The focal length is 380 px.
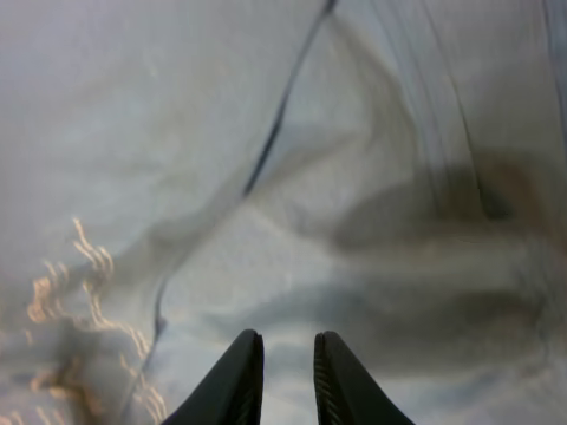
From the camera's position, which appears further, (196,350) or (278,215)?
(196,350)

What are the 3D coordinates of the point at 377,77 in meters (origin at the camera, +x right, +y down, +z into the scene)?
(0.035, -0.050, 0.140)

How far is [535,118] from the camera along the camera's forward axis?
0.415 feet

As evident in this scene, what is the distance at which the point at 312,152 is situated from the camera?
0.524 ft

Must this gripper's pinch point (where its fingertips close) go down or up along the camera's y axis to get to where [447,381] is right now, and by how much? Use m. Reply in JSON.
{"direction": "down", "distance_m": 0.041}

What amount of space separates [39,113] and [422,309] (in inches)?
8.56

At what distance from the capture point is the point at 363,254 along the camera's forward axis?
0.548ft

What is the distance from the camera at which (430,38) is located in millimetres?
130

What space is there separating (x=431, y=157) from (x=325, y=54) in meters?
0.06

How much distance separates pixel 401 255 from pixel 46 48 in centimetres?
19.6

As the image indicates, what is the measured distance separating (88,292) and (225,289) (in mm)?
103

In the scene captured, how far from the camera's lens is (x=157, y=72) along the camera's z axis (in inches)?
6.74

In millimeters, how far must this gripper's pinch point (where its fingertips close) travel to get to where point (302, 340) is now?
103

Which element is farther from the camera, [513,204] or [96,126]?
[96,126]

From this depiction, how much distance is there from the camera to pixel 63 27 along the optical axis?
0.593ft

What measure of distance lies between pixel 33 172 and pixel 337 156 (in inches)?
7.13

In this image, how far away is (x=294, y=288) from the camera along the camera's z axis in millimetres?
185

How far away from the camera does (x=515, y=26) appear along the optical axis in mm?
120

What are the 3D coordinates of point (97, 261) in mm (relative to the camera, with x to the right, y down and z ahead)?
(-110, 29, 227)

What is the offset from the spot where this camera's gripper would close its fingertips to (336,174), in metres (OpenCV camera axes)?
(0.021, -0.050, 0.063)

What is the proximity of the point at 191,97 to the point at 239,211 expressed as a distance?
0.184 ft

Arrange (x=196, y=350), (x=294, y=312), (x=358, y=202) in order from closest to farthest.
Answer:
(x=358, y=202) < (x=294, y=312) < (x=196, y=350)

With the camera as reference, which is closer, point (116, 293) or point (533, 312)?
point (533, 312)

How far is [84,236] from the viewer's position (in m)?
0.23

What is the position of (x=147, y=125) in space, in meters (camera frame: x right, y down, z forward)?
(-0.065, -0.041, 0.183)

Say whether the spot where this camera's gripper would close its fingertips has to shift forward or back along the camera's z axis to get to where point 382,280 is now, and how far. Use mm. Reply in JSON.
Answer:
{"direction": "forward", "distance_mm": 73}

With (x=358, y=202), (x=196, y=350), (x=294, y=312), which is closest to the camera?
(x=358, y=202)
